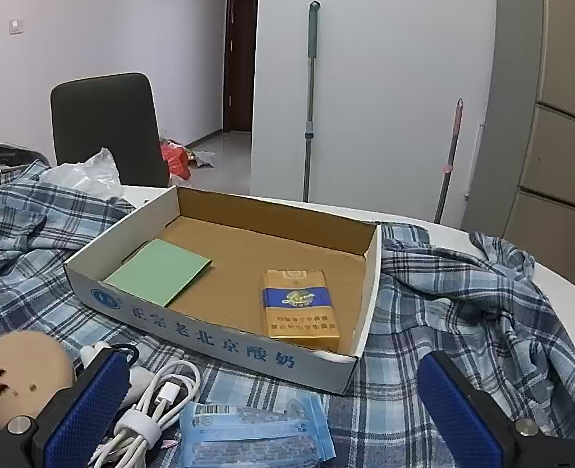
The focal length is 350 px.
camera range to the black chair at pixel (109, 130):
97.3 cm
closer one (the plastic bag at pixel (87, 175), the blue tissue pack at pixel (255, 439)):
The blue tissue pack
range to the surface at (15, 385):
13.6 cm
the yellow-and-blue cigarette pack at pixel (300, 310) or the surface at (480, 130) farther away:
The surface at (480, 130)
